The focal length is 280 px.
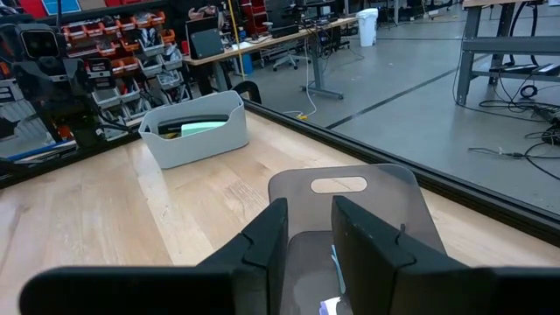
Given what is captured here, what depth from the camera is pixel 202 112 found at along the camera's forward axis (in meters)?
0.614

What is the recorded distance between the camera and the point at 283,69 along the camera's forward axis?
4803 millimetres

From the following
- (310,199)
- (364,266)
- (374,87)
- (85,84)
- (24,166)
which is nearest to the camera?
(364,266)

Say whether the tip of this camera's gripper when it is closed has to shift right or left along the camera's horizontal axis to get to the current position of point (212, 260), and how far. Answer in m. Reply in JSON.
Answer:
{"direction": "left", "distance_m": 0.025}

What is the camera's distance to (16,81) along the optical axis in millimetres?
439

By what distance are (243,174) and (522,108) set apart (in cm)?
263.1

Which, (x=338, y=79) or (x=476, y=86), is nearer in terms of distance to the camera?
(x=476, y=86)

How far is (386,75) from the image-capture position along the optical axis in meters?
3.502

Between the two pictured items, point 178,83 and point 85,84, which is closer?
point 85,84

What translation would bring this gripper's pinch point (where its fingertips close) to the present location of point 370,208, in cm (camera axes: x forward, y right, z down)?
(19.3, 8.5, 3.4)

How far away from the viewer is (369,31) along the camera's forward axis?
4.430 meters

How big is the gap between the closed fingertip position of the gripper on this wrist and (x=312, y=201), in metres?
0.203

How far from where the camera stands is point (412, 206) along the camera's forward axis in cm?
25.9

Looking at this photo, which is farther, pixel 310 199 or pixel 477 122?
pixel 477 122

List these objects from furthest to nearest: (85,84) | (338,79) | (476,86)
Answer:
(338,79), (476,86), (85,84)

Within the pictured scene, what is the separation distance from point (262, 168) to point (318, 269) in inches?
8.81

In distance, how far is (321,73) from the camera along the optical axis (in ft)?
10.857

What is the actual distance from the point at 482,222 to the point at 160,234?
1.253ft

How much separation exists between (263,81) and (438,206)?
426.0cm

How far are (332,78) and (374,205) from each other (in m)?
3.753

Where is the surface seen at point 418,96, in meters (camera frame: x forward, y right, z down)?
(2.769, 1.355, -0.617)

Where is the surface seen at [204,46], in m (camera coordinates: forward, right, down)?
(2.209, -0.602, -0.882)

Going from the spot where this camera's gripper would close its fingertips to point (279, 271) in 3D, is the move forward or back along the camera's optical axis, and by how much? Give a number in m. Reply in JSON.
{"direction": "back", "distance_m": 0.031}

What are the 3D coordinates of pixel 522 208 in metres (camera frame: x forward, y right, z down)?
(0.287, 0.248, 0.051)

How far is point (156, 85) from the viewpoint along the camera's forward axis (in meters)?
2.225

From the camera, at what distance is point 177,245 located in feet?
1.157

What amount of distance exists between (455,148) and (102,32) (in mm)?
2538
